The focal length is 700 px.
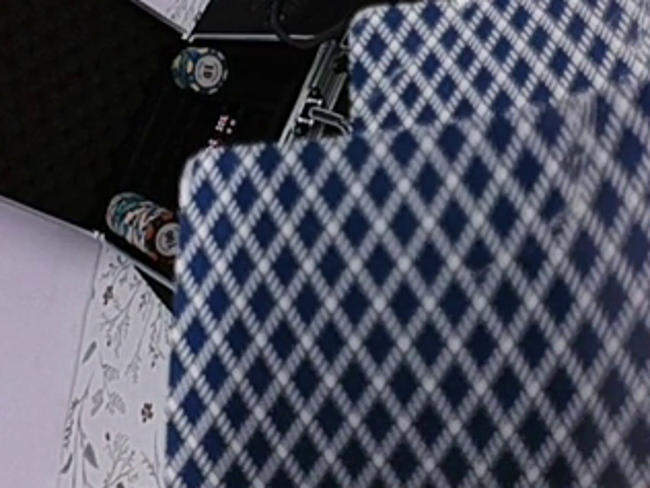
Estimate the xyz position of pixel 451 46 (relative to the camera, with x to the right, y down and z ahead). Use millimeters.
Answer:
(13, -20, 69)

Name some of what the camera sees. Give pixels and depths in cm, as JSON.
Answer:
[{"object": "blue-diamond card backs", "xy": [585, 375], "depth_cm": 4.8}]

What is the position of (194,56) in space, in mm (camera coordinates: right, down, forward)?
(-113, -157, 576)

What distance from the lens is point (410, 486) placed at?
54mm

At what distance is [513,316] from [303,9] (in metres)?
0.345

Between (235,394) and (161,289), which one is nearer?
(235,394)

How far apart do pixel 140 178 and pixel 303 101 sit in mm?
209

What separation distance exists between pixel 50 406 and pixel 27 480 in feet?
0.242

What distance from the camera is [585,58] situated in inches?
2.46

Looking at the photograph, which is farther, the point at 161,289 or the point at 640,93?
the point at 161,289

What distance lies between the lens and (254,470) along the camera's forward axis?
2.37 inches

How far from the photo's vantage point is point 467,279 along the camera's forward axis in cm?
5.3

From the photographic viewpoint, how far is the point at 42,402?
2.013 ft

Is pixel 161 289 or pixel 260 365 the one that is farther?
pixel 161 289

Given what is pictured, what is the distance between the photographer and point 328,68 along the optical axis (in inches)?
18.44

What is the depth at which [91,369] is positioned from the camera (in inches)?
24.43

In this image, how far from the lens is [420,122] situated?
2.75 inches
